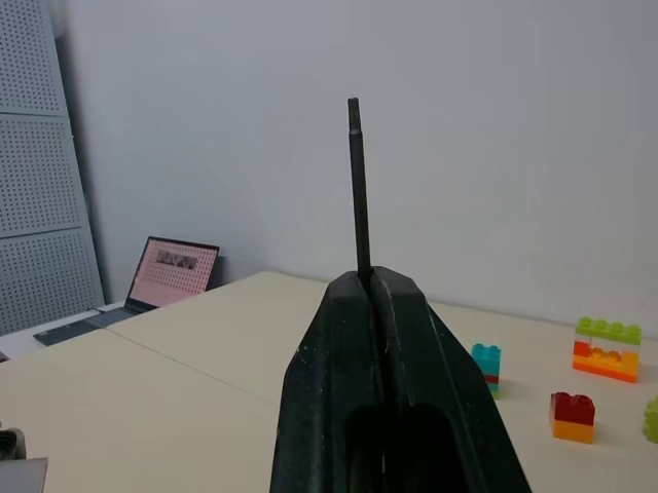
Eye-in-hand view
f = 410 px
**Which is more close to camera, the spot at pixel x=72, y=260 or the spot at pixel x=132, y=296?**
spot at pixel x=132, y=296

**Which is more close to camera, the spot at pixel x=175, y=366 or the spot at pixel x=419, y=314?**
spot at pixel x=419, y=314

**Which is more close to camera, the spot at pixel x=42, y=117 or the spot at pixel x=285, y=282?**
spot at pixel x=285, y=282

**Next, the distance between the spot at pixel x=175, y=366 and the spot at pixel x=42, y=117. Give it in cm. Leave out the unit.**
99.4

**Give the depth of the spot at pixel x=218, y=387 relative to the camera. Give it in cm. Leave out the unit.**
46.6

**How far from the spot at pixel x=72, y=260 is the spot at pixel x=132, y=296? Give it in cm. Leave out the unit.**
32.4

